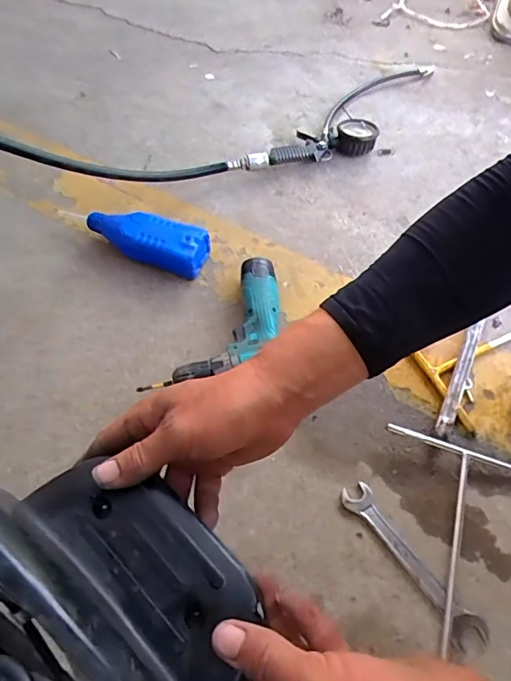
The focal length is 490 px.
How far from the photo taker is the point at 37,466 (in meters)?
0.575

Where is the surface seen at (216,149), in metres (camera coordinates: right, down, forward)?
(-0.068, -0.338, 0.859)

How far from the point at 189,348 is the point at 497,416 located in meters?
0.409

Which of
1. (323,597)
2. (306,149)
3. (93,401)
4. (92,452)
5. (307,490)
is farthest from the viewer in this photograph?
(306,149)

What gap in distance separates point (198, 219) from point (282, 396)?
1.776 ft

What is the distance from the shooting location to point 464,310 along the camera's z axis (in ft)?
1.123

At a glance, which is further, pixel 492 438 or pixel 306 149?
pixel 306 149

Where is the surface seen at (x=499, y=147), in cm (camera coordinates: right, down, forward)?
(45.6, -35.9, 90.5)

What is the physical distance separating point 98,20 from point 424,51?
704 millimetres

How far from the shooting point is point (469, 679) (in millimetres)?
229

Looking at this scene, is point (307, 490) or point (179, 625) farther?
point (307, 490)

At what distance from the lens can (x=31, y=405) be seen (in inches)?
24.24

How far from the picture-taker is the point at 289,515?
548 mm

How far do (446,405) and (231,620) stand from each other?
0.436 meters

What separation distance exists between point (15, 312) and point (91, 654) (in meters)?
0.563

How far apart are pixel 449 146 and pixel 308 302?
444mm

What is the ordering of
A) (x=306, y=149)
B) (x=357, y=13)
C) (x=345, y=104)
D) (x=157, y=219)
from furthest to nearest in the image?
1. (x=357, y=13)
2. (x=345, y=104)
3. (x=306, y=149)
4. (x=157, y=219)

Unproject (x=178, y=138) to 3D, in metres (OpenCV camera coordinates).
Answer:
(-0.141, -0.370, 0.889)

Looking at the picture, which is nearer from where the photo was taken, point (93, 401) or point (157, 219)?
point (93, 401)

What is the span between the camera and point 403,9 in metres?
1.172

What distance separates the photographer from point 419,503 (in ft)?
1.842

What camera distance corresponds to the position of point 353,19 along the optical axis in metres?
1.145

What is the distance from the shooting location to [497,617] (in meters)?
0.495
